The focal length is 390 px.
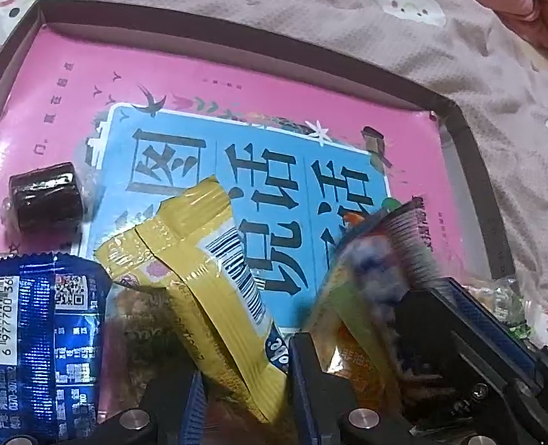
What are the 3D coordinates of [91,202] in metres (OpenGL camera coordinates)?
(-0.082, 0.010, -0.162)

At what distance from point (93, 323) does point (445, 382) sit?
4.44 inches

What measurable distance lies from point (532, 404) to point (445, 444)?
35 millimetres

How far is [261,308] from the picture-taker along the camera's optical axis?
0.11m

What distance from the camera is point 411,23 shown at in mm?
338

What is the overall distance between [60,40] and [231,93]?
4.34 inches

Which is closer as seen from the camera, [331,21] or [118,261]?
[118,261]

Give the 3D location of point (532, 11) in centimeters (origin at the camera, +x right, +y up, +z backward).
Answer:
(62.8, 51.7, -68.5)

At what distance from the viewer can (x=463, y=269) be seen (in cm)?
23.1

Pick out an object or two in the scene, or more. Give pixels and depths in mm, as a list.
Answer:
- yellow packet (209, 267): 96 mm
- dark shallow tray (233, 30): 217 mm
- dark wrapped candy (45, 197): 131 mm
- blue packet (19, 350): 86 mm

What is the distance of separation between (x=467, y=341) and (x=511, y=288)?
138 millimetres

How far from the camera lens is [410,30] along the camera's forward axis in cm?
32.0

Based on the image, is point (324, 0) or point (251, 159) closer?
point (251, 159)

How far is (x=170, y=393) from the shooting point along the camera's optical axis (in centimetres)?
8.7

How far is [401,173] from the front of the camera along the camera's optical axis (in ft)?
0.81

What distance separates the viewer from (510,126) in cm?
32.4

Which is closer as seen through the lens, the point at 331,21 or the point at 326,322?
the point at 326,322

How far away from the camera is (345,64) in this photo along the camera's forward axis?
0.24 metres
